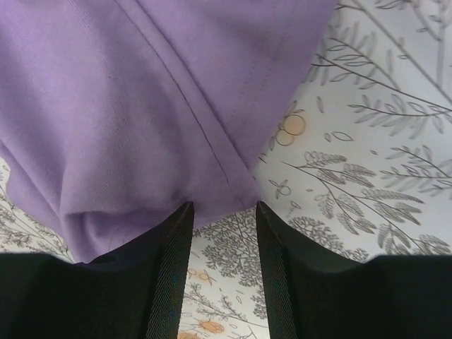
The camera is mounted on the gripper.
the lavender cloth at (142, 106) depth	4.7 inches.
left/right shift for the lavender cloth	1.4 inches left.
